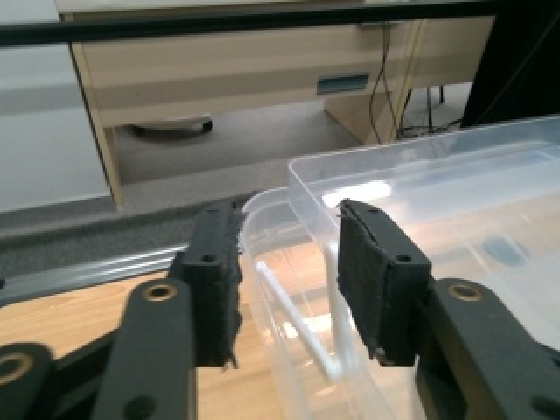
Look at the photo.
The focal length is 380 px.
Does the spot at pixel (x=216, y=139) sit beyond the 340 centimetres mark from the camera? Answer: No.
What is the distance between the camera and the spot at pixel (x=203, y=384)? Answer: Around 30.5 centimetres.
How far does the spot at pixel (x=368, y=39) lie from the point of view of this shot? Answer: 139.6 centimetres, roughly.
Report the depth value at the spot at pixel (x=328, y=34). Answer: Estimated at 132.3 centimetres.
